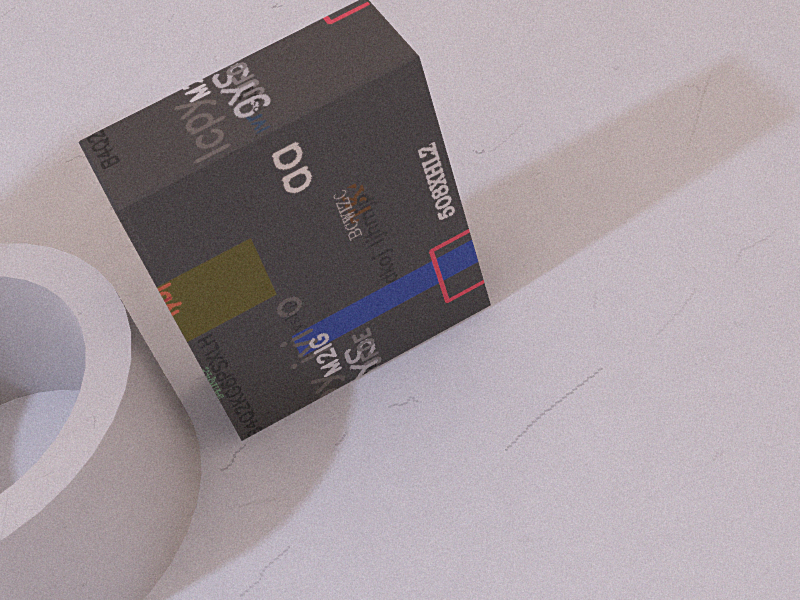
> What's the distance to the box near <297, 214> from the camera position? In cm, please.
31.9 cm.
> Any idea how far the box near <297, 214> is from point <112, 502>? In cm, please.
7.7 cm.
> Which one is more in the foreground, point <141, 321> or point <119, 464>?
Point <119, 464>.
> I'm trying to figure out if point <112, 502> or point <634, 203> is closer to the camera. Which?
Point <112, 502>.
